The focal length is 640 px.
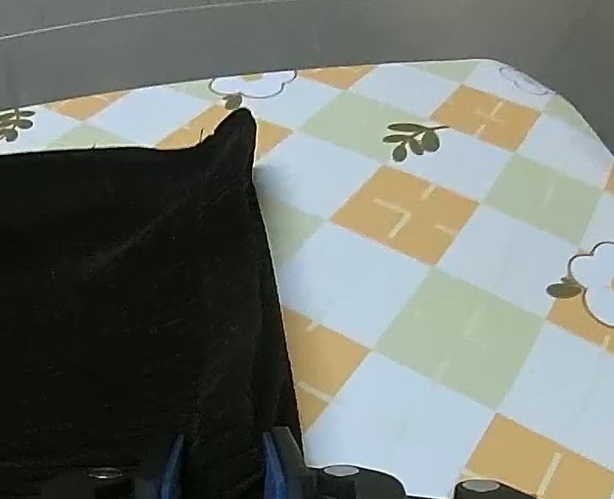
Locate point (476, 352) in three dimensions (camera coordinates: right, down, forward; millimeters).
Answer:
(61, 36, 224)

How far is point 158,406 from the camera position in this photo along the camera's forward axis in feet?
0.586

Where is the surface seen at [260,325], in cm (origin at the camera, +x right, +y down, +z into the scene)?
(-1.4, 2.3, 19.4)

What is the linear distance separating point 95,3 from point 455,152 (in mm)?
360

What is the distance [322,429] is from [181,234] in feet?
0.271

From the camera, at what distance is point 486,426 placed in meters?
0.200

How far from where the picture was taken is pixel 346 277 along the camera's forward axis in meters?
0.253

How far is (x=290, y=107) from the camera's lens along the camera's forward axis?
14.61 inches

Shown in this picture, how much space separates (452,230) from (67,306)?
164mm

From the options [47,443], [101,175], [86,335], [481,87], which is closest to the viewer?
[47,443]

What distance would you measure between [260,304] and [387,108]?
0.210 metres

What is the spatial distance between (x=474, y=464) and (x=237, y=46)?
484 mm

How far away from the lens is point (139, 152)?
264mm

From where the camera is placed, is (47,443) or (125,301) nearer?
(47,443)

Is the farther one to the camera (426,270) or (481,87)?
(481,87)

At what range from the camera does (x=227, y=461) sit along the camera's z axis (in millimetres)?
159

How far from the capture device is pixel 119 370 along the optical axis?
18.7 centimetres

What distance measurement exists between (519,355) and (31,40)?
0.499 meters

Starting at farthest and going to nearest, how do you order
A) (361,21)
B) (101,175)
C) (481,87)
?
(361,21), (481,87), (101,175)

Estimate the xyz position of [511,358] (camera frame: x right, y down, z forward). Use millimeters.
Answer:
(74, 37, 221)

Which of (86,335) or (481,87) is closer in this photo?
(86,335)

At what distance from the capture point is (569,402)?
20.7cm

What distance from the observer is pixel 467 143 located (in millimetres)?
348
